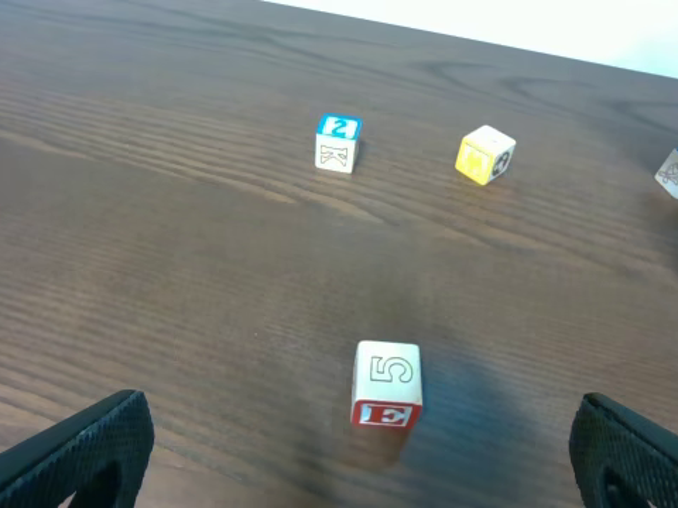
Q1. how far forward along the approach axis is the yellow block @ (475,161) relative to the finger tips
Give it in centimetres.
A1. 27.5 centimetres

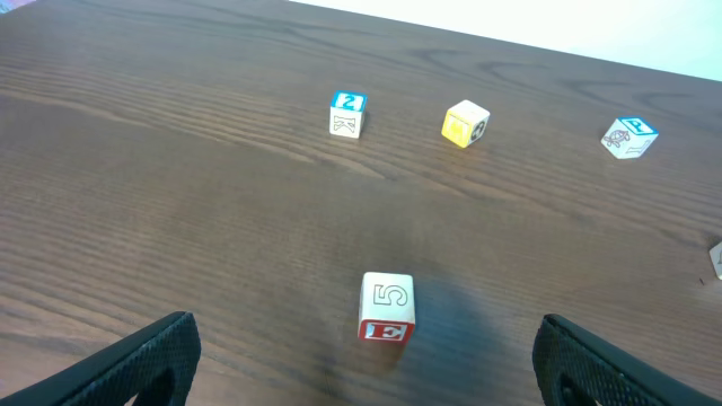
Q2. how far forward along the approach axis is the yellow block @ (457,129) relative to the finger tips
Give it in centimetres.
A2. 27.5 centimetres

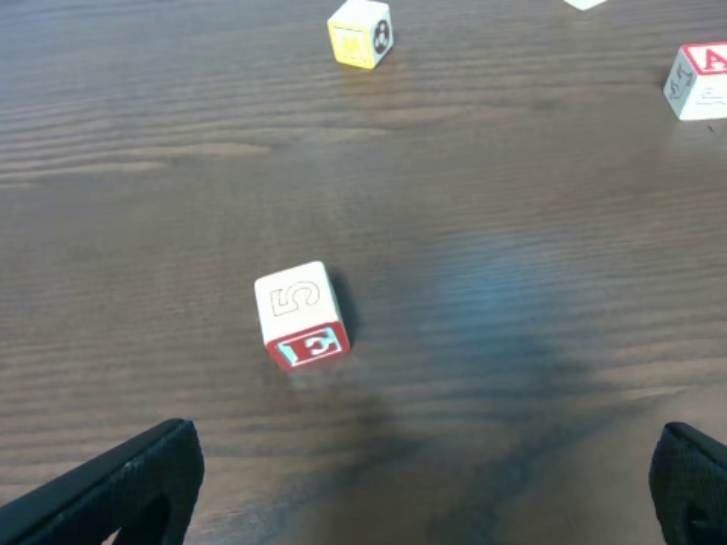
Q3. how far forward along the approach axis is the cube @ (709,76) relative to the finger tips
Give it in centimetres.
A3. 21.2 centimetres

